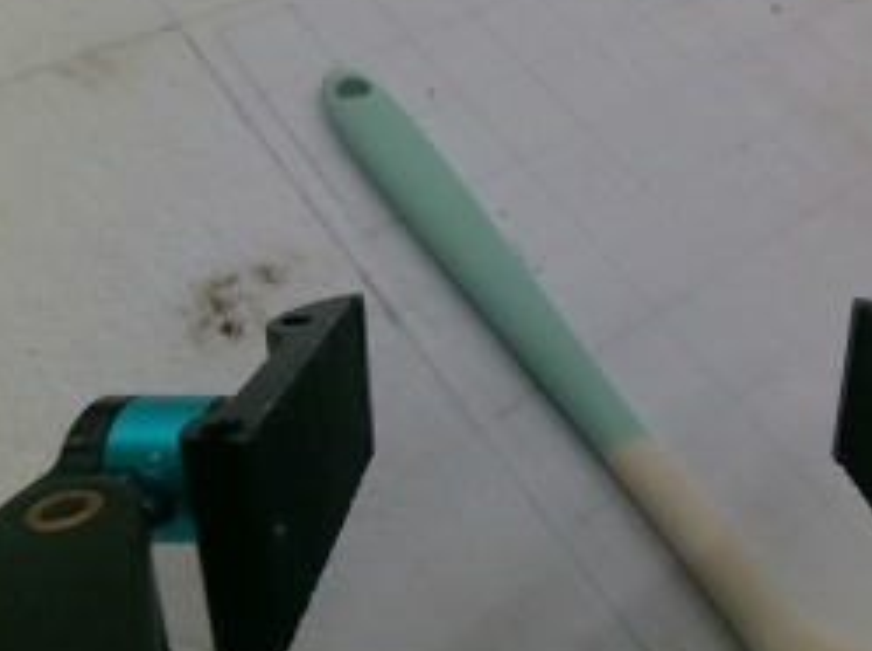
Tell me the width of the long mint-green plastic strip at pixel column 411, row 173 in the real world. 0.013 metres.
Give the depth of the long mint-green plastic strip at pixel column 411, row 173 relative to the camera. 0.163 metres.
